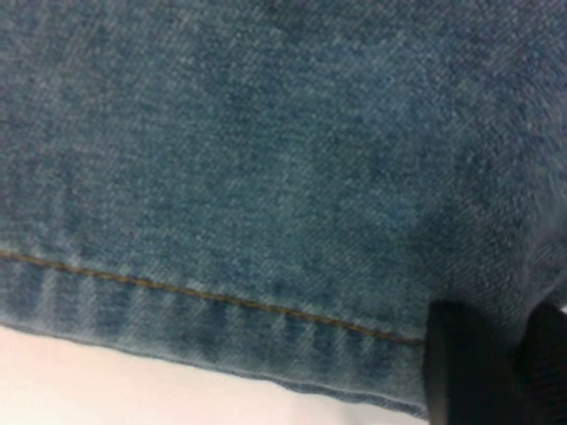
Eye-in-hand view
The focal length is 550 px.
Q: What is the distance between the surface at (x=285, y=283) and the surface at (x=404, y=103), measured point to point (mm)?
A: 43 millimeters
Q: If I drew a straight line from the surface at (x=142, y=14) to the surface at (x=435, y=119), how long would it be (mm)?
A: 55 millimeters
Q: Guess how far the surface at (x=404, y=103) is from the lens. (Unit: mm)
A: 98 millimeters
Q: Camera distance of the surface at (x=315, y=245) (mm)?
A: 109 millimeters
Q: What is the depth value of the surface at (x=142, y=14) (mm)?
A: 98 millimeters
